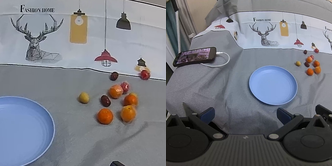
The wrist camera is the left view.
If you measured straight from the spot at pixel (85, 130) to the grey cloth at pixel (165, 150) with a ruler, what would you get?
Around 195 mm.
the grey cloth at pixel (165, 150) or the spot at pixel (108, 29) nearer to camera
The grey cloth at pixel (165, 150), I think.
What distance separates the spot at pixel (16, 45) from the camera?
Roughly 678 mm from the viewpoint.
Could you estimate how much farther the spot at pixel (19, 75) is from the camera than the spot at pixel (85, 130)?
147 mm.
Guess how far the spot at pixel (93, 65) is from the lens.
663 mm or so.
